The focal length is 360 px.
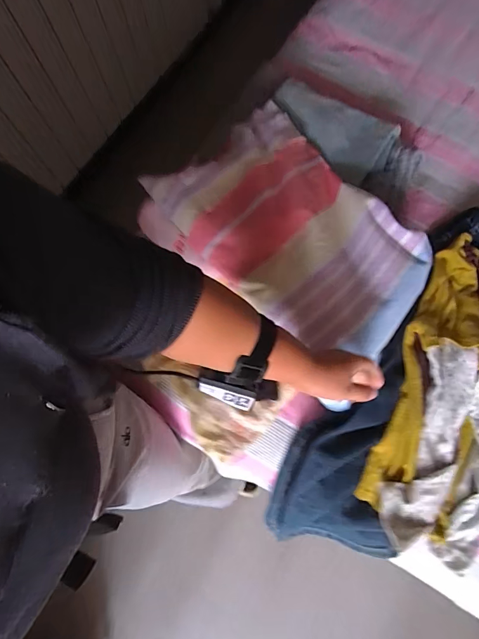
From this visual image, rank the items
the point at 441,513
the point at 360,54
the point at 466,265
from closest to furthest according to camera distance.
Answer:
the point at 441,513 < the point at 466,265 < the point at 360,54

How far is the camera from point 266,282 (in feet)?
1.68

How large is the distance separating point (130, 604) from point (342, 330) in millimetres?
1055

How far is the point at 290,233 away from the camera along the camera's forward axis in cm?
53.5

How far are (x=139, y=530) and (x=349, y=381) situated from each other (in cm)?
97.3

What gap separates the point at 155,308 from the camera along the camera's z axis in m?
0.27

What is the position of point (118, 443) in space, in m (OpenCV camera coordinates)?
(-0.163, 0.168, 0.481)

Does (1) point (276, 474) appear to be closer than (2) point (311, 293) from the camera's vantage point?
No

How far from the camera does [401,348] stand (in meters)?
0.57

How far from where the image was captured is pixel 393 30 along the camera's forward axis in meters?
0.84

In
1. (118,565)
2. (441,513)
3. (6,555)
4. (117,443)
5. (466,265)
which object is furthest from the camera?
(118,565)

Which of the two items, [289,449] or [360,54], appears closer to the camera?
[289,449]

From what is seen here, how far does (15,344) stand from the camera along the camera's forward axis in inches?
6.45

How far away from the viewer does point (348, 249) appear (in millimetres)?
554

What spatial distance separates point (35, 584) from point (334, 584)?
3.544 ft

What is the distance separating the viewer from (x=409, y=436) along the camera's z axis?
532 millimetres

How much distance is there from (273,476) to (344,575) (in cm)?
69.1

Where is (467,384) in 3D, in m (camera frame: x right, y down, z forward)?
(0.353, 0.099, 0.555)

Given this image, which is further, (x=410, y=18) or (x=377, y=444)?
(x=410, y=18)

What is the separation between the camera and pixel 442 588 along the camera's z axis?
24.77 inches

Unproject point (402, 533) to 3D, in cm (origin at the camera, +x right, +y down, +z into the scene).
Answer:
(23.1, 30.2, 50.8)

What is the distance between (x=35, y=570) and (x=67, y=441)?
83mm

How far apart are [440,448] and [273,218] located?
43.1 centimetres
